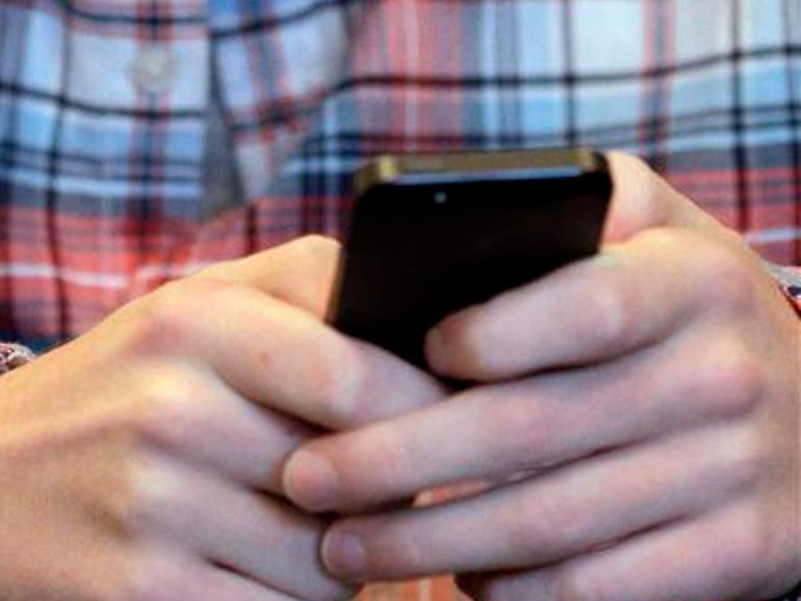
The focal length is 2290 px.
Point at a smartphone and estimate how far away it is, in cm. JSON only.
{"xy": [460, 234], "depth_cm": 50.1}
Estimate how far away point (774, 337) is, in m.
0.58
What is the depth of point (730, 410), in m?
0.55
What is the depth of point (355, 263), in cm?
50.9
